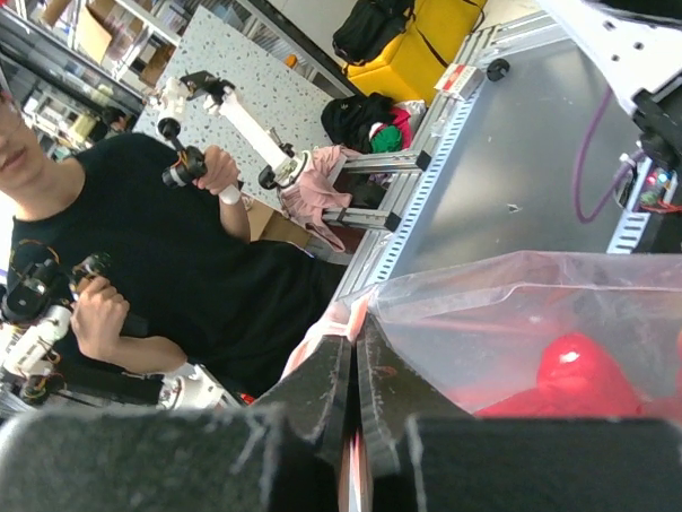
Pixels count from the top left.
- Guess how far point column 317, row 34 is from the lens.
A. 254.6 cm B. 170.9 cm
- A
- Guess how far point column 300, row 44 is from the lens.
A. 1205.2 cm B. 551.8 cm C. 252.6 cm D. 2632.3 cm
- C
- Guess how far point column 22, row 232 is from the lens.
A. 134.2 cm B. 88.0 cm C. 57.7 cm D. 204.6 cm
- B
